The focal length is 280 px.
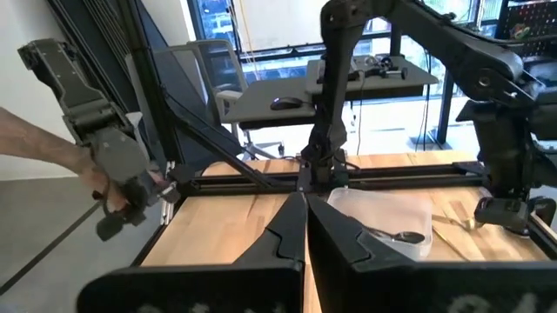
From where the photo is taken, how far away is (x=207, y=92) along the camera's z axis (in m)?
2.07

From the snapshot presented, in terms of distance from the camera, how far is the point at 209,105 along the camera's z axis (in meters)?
2.11

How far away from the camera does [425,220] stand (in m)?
0.53

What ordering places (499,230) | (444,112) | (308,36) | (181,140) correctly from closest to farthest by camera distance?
(499,230) < (181,140) < (444,112) < (308,36)

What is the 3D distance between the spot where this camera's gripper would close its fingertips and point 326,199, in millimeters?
566

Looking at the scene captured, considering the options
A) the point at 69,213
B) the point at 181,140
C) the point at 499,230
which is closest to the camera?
the point at 499,230

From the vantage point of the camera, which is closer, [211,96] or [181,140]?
[181,140]

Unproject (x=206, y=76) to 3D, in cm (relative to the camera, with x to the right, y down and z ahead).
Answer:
(-55.1, -56.9, 201.9)

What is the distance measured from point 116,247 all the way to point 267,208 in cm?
162.0

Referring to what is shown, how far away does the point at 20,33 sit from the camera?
227.5cm

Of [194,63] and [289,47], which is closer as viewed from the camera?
[194,63]

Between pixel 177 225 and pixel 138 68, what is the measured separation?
0.36 m

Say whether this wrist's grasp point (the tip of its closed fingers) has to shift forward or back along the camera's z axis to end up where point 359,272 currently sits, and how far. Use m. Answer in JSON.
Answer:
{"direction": "back", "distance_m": 0.054}

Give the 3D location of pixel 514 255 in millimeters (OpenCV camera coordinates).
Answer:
(387, 166, 468)

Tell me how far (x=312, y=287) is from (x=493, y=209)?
11.56 inches

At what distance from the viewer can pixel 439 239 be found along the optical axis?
519 millimetres

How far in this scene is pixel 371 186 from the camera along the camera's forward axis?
67.7cm

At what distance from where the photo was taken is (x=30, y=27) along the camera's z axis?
2.28 meters

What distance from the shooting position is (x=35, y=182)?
2.80m

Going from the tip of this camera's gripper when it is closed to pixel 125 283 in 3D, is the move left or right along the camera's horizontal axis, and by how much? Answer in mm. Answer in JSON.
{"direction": "left", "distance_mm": 30}

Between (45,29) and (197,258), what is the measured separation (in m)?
2.82

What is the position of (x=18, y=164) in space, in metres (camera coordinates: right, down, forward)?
(-2.636, 0.084, 2.779)

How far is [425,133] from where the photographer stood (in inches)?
105.96

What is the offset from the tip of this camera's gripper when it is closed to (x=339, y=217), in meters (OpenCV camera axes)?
(0.006, -0.001, -0.027)

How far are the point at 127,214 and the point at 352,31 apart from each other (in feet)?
1.48

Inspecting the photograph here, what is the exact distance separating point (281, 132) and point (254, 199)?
209.8 cm

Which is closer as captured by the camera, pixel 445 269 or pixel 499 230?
pixel 445 269
